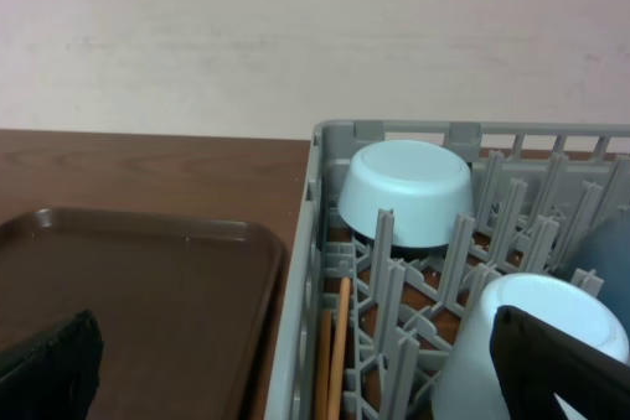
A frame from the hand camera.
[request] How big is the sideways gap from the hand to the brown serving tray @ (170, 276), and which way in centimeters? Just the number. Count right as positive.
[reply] -10.7
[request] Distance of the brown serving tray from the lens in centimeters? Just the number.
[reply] 36.5
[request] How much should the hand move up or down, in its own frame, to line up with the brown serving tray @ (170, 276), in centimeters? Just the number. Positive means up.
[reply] -14.8
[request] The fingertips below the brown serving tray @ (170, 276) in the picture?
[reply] yes
